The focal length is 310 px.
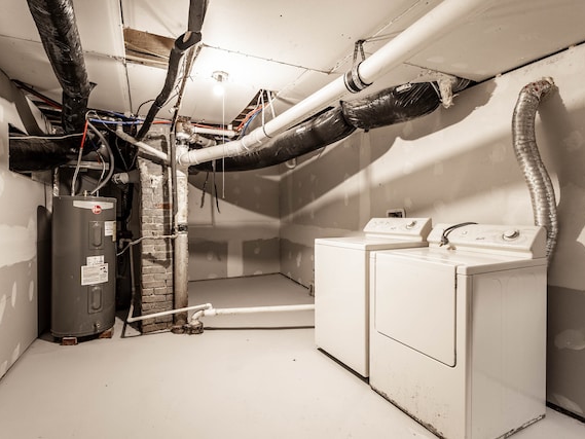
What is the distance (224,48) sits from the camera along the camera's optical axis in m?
1.94

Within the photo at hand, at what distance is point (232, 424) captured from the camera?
1.62 metres

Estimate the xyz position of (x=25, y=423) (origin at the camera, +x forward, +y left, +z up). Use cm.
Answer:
(164, 138, -105)

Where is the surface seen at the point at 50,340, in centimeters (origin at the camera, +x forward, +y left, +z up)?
(266, 202, -102)

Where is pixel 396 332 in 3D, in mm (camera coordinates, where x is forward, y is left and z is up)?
(1746, -578, -629)

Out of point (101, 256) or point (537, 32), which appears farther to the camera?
point (101, 256)

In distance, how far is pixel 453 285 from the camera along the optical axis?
4.72ft

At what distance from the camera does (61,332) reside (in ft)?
8.42

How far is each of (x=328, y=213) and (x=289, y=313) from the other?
1.36 meters

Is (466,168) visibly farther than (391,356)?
Yes

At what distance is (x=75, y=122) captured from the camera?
2476 mm

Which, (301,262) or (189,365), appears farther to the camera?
(301,262)

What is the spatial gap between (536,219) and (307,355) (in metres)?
1.73

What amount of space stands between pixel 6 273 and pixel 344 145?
10.6 feet

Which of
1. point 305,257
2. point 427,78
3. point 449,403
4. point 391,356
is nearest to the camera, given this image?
point 449,403

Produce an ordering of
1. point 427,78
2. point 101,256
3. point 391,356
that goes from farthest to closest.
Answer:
1. point 101,256
2. point 427,78
3. point 391,356

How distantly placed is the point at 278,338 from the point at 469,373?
5.38 ft

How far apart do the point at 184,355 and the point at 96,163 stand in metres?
2.14

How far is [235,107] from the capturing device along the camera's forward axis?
3.06m

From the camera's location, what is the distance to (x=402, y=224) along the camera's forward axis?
7.93 ft

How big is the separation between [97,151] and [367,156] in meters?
2.64

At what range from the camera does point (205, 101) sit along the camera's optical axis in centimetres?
289

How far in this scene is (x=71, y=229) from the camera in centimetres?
257
